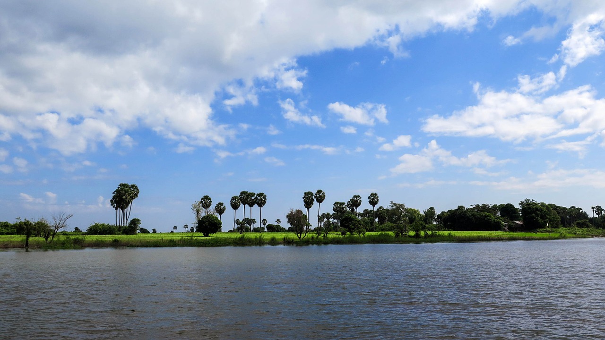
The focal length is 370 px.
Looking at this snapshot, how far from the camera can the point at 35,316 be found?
19594mm

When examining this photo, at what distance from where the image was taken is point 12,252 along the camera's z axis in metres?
68.6

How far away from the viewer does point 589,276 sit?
34250mm

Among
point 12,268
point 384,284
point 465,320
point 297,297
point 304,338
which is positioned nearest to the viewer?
point 304,338

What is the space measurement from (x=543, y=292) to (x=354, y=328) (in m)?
16.8

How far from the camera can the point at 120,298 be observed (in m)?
24.8

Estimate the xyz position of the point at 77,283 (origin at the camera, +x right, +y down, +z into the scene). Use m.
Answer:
(-18.91, 9.55, 31.25)

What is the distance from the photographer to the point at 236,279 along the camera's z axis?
33.1 meters

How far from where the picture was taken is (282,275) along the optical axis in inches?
1407

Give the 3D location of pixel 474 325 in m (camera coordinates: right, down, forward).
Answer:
(8.04, 7.24, 17.36)

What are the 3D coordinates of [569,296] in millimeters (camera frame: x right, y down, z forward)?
(17377, 8235, 24234)

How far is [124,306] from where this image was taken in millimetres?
22203

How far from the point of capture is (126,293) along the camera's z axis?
26.9 metres

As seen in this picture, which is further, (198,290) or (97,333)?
(198,290)

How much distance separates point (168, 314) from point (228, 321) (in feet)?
13.0

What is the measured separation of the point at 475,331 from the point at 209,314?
1308cm

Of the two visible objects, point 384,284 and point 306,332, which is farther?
point 384,284

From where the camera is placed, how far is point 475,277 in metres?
33.5

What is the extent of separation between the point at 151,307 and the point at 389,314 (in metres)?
13.6

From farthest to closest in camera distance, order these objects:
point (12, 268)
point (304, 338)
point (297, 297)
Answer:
point (12, 268) > point (297, 297) > point (304, 338)

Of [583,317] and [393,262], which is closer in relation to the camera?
[583,317]

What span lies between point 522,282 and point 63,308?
1310 inches

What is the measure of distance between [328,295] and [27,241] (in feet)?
259
